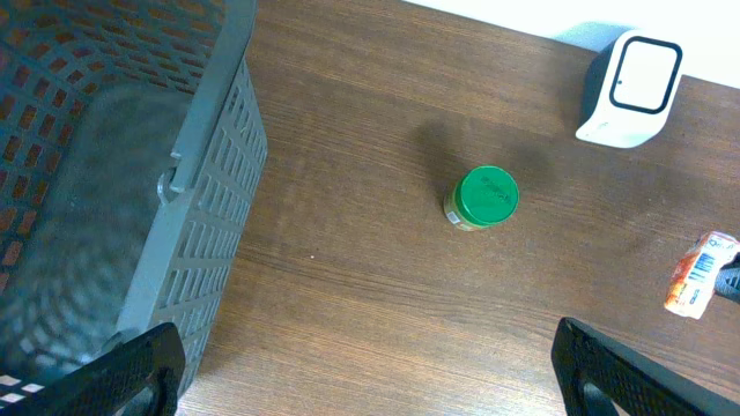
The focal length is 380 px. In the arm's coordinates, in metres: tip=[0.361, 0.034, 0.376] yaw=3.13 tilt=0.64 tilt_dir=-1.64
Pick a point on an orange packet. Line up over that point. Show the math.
Orange packet: at (712, 252)
Going straight down, the gripper lands at: (355, 291)
Error right in the image ≈ 0.322 m
Error up in the image ≈ 0.043 m
Image right, in the arm's axes = (cos(yaw), sin(yaw)) = (cos(3.13), sin(3.13)) = (-1.000, 0.012)
Image up, in the arm's axes = (-sin(yaw), cos(yaw)) = (-0.012, -1.000)
Move = error right × image right + error up × image up = 0.322 × (-1.000, 0.012) + 0.043 × (-0.012, -1.000) = (-0.323, -0.039) m
New position = tip + move = (0.361, 0.034) + (-0.323, -0.039) = (0.038, -0.005) m
Distance to move = √((-0.323)² + (-0.039)²) = 0.325 m
Lined up already (within 0.02 m)? 0.325 ≥ 0.02, so no
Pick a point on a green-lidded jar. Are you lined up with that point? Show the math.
Green-lidded jar: at (481, 201)
Going straight down, the gripper lands at: (355, 291)
Error right in the image ≈ 0.139 m
Error up in the image ≈ 0.103 m
Image right, in the arm's axes = (cos(yaw), sin(yaw)) = (cos(3.13), sin(3.13)) = (-1.000, 0.012)
Image up, in the arm's axes = (-sin(yaw), cos(yaw)) = (-0.012, -1.000)
Move = error right × image right + error up × image up = 0.139 × (-1.000, 0.012) + 0.103 × (-0.012, -1.000) = (-0.140, -0.101) m
New position = tip + move = (0.361, 0.034) + (-0.140, -0.101) = (0.221, -0.067) m
Distance to move = √((-0.140)² + (-0.101)²) = 0.173 m
Lined up (within 0.02 m)? 0.173 ≥ 0.02, so no
